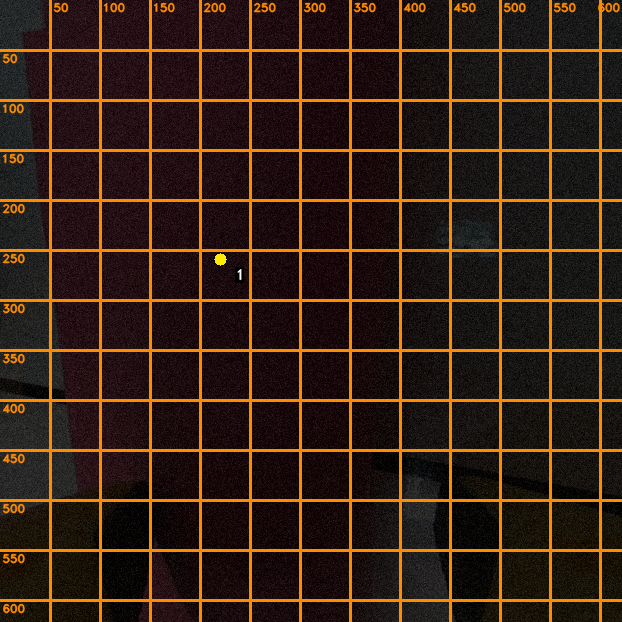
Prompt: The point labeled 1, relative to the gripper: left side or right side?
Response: The point labeled 1 lies to the gripper's left.

